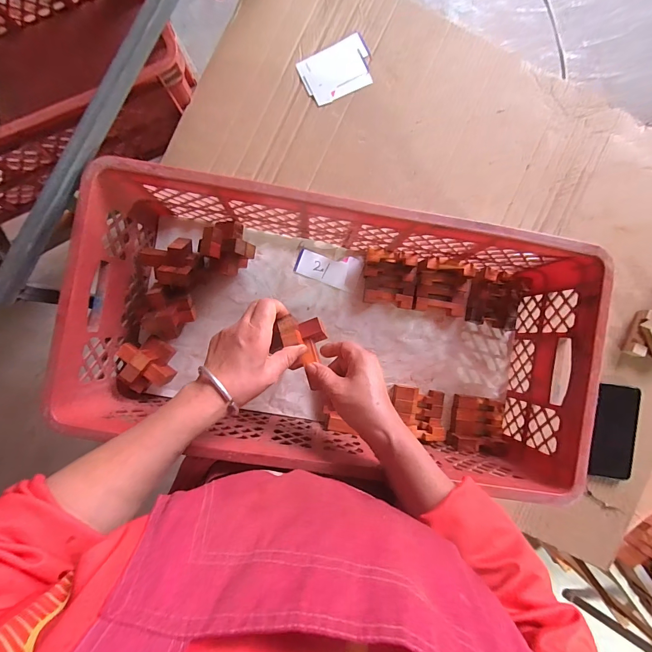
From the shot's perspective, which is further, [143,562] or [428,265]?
[428,265]

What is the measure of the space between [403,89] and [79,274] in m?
0.577

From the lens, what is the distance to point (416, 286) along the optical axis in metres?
0.571

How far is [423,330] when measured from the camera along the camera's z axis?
23.16 inches

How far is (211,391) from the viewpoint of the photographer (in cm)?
37.2

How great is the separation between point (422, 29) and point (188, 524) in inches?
30.92

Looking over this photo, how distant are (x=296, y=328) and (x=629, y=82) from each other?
1859 millimetres

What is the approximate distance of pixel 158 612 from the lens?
0.176m

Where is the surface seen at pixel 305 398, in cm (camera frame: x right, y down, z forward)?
(-3.3, 12.0, 57.0)

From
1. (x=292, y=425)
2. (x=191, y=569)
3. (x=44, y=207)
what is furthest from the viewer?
(x=292, y=425)

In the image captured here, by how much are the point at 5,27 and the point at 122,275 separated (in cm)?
56.6

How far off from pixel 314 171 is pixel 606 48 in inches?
64.12

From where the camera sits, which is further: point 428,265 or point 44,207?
point 428,265

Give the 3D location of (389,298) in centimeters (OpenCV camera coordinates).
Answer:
(10.3, -4.5, 56.4)

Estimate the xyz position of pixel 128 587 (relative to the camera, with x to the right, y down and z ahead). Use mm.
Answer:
(-108, 143, 189)

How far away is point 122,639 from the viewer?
0.538 feet

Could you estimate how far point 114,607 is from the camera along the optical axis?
0.177 m

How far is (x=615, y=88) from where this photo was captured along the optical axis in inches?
55.23

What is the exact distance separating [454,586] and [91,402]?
1.551 feet

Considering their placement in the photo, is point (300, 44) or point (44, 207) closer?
point (44, 207)

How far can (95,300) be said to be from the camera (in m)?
0.460

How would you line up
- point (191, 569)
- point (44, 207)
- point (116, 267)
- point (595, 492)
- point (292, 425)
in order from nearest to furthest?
point (191, 569) < point (44, 207) < point (116, 267) < point (292, 425) < point (595, 492)

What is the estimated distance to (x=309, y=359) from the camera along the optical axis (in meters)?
0.456
